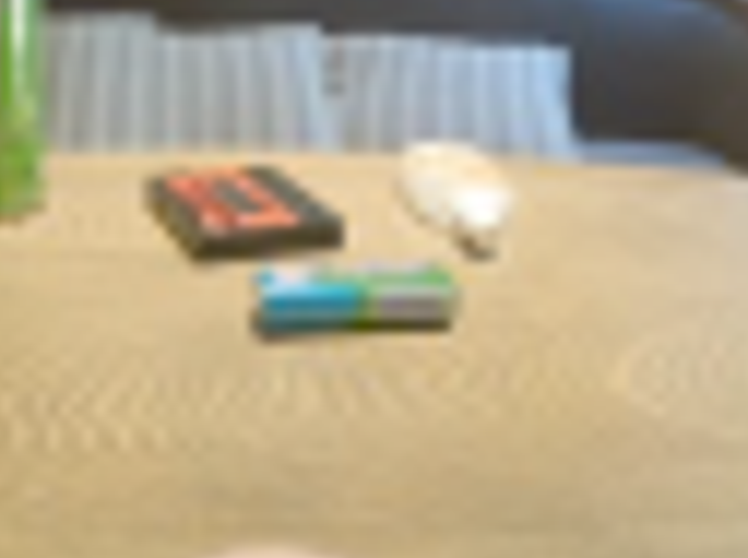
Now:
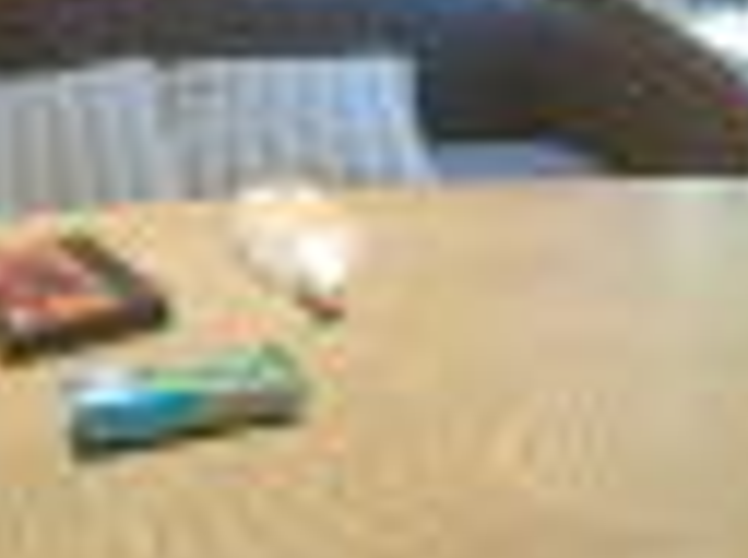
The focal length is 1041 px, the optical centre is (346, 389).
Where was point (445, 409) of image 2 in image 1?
[572, 334]
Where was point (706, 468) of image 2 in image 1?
out of view
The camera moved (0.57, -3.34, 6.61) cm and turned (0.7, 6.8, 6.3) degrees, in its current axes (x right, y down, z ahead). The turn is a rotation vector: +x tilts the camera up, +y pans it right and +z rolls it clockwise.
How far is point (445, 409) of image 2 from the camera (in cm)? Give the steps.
Match in image 1: (572, 334)
Lens distortion: small
With the camera's turn undone = (572, 334) rotated by (-0.7, -6.8, -6.3) degrees = (439, 330)
Disparity in y = 330 - 409 = -79 px
Pixels from centre = 330 - 389 = -59 px
Depth = (focal length · move down - pixels from centre · move ahead) / disparity = (1041 · (-3.34) - (-59) · 6.61) / (-79) = (-3476.94 - (-389.99)) / (-79) = -3086.95 / (-79) = 39.1 cm
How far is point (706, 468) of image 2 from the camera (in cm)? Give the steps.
Match in image 1: out of view, so can't triangulate
Depth ≈ 34.3 cm
